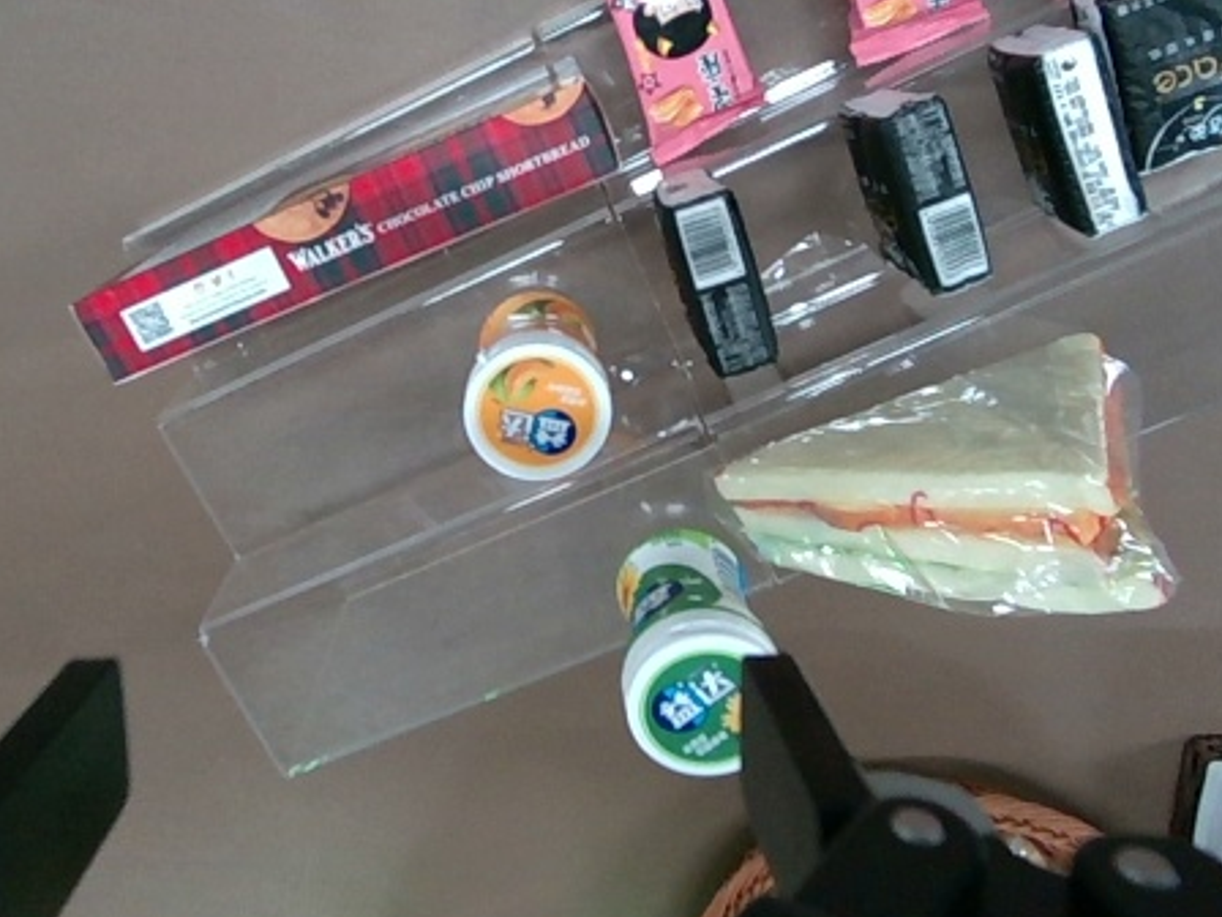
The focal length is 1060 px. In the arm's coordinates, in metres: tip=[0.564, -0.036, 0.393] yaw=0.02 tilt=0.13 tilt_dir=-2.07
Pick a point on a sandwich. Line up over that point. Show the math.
Sandwich: at (977, 487)
Where the gripper would land: (538, 231)
Gap right in the picture ≈ 0.144 m
Gap up in the picture ≈ -0.046 m
Picture right, in the arm's axes = (cos(yaw), sin(yaw)) = (cos(0.02), sin(0.02)) = (1.000, 0.020)
Picture up, in the arm's axes = (-sin(yaw), cos(yaw)) = (-0.020, 1.000)
Move = gap right · picture right + gap up · picture up = 0.144 · (1.000, 0.020) + (-0.046) · (-0.020, 1.000) = (0.145, -0.043) m
Target = tip + move = (0.564, -0.036) + (0.145, -0.043) = (0.709, -0.079) m
Length of the move = √(0.145² + (-0.043)²) = 0.151 m
Lined up to begin with (within 0.02 m)? 0.151 ≥ 0.02, so no
